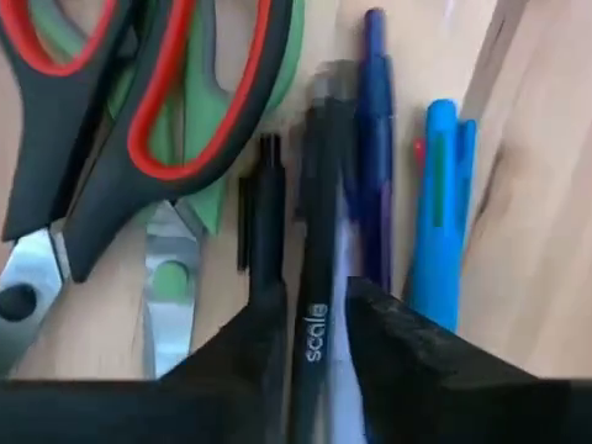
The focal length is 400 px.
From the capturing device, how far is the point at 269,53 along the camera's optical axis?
9.4 cm

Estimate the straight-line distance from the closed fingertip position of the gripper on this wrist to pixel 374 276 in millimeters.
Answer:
20

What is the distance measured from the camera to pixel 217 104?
10.5 centimetres

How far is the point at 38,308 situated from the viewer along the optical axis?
109 millimetres

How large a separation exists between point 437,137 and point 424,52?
2.8 cm

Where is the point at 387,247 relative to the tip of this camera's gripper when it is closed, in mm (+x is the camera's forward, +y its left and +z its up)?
(9, -22, 12)

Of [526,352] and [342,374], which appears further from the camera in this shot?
[526,352]

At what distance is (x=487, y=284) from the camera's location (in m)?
0.136

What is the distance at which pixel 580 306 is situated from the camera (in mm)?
143

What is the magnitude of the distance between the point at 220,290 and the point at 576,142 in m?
0.125

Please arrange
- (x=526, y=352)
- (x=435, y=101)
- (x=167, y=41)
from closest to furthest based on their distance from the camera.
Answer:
1. (x=167, y=41)
2. (x=435, y=101)
3. (x=526, y=352)

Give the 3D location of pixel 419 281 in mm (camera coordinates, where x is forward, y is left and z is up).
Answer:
(117, -36, -17)

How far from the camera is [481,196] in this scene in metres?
0.131

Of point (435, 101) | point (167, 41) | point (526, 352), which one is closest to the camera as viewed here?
point (167, 41)

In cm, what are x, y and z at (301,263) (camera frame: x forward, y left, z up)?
(12.1, -0.2, -1.3)

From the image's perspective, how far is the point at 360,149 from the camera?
0.382ft

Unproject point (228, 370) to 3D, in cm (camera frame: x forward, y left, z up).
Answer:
(5.8, 1.0, -2.2)

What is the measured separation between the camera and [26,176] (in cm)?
9.8

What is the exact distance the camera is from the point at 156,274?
0.118m

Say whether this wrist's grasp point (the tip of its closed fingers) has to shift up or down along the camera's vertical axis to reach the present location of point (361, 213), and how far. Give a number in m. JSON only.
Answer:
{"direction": "up", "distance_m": 0.021}

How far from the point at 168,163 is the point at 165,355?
0.061 metres

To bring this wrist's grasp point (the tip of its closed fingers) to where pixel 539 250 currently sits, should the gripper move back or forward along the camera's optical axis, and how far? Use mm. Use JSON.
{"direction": "forward", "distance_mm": 28}

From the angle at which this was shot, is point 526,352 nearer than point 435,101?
No

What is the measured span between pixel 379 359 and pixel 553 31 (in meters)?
0.116

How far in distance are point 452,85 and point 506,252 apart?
0.058m

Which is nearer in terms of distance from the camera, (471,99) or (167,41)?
(167,41)

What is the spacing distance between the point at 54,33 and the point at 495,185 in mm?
135
